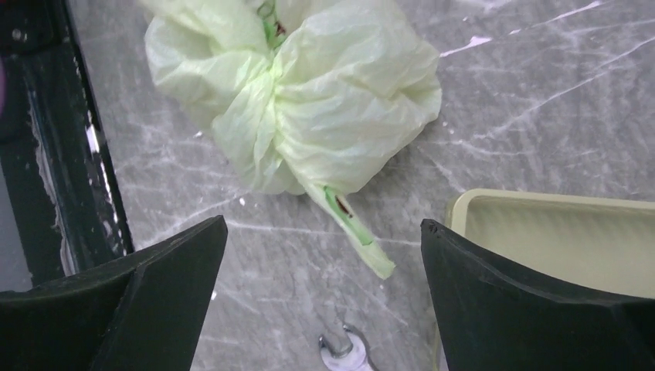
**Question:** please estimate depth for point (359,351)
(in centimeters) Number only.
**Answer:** 34

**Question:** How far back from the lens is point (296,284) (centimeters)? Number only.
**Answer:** 35

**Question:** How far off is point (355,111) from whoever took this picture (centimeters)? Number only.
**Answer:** 23

